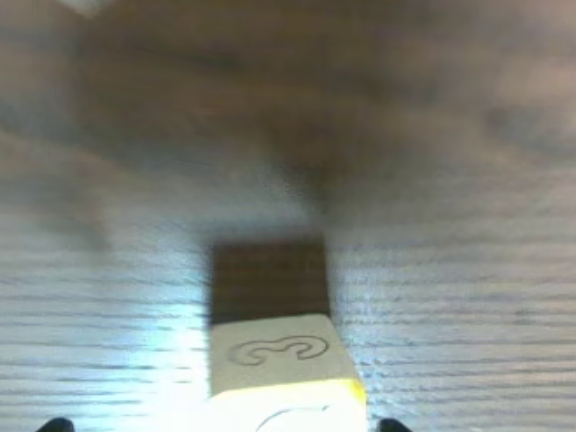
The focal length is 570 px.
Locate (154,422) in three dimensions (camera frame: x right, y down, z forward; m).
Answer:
(-0.034, 0.052, 0.138)

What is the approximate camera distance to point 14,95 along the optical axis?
11.7 centimetres

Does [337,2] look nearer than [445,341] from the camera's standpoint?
Yes

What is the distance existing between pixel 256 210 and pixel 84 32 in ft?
0.173

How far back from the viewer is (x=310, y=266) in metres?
0.135

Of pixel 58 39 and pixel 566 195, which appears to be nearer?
pixel 58 39

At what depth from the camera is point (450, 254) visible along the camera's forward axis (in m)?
0.139

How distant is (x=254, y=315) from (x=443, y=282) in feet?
0.150

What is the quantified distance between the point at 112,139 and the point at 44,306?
0.141 feet

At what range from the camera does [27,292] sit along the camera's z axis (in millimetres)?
126

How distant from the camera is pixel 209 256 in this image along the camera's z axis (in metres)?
0.130

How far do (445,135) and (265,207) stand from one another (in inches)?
1.68

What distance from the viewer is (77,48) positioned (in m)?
0.117

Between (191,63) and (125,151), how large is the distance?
24mm

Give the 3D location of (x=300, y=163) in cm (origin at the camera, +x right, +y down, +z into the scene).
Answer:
(0.2, -1.1, 12.9)

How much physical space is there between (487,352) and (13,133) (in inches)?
4.87

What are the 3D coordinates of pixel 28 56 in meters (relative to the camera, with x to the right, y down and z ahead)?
(-0.054, -0.033, 0.115)

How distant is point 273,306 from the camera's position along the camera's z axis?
0.444ft

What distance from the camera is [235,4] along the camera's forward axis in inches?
4.72

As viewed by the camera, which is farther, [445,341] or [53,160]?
[445,341]

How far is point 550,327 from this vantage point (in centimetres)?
14.7
